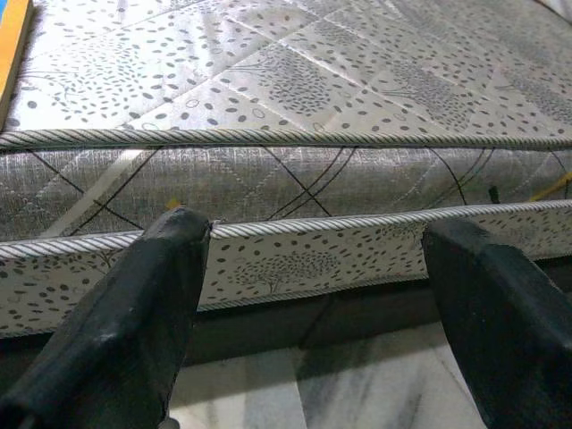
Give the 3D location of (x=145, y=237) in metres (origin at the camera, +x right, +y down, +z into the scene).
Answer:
(-0.030, 0.006, 0.076)

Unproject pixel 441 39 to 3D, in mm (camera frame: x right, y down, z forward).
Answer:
(199, -220, 467)

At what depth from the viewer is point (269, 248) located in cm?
30.6

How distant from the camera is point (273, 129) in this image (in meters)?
0.273

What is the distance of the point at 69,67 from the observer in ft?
0.871

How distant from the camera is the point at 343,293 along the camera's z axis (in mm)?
435

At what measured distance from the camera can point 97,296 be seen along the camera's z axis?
0.061m

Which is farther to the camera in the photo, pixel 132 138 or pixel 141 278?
pixel 132 138

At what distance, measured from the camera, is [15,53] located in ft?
0.832

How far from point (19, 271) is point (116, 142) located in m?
0.117

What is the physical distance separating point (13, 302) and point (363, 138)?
296 mm

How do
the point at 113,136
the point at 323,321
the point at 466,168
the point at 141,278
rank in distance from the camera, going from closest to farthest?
1. the point at 141,278
2. the point at 113,136
3. the point at 466,168
4. the point at 323,321

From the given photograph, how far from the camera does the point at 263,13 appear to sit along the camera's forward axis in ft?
1.302

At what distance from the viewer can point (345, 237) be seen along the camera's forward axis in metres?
0.323

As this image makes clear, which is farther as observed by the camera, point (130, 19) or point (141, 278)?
point (130, 19)

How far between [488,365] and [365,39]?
0.415 metres

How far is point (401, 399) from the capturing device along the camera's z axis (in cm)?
59.4

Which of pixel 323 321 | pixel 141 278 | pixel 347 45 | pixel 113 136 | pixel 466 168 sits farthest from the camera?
pixel 323 321

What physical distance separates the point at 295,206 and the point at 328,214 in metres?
0.032

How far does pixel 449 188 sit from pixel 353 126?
0.107 meters

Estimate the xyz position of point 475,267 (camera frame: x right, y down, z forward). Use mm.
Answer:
(38, 12, 74)

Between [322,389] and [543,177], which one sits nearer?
[543,177]

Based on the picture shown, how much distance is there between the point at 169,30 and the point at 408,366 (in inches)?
24.41
